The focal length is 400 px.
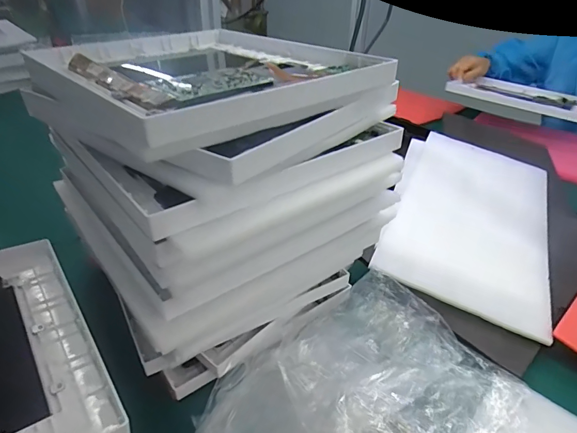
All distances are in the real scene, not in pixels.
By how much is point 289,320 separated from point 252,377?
79 mm

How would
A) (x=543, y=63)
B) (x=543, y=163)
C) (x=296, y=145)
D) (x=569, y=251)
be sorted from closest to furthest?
(x=296, y=145), (x=569, y=251), (x=543, y=163), (x=543, y=63)

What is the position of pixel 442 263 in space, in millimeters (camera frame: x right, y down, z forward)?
(206, 63, 534)

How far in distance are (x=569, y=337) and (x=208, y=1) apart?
0.714m

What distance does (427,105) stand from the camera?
119.2cm

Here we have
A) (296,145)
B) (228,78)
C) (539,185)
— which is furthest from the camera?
(539,185)

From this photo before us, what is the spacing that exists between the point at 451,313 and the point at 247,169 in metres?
0.346

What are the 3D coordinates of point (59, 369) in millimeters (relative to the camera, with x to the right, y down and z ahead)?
(-190, 127, 331)

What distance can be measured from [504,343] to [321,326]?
0.212m

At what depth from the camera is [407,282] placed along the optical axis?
50.1 centimetres

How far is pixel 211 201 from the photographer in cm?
26.4

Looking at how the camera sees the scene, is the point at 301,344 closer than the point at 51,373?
No

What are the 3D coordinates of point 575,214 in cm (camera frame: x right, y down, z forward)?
(48.8, -0.3, 68.0)

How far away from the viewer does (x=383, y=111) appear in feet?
1.295

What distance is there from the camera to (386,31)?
4.052 feet

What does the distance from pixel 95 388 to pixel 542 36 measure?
1.370m

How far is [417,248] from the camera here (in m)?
0.549

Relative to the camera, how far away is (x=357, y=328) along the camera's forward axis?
0.465 meters

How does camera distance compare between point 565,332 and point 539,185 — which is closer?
point 565,332

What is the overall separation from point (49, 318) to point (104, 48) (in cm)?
30.2

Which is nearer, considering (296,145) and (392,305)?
(296,145)

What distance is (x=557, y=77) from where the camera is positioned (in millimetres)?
1146

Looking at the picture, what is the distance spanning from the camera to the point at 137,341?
0.399 meters
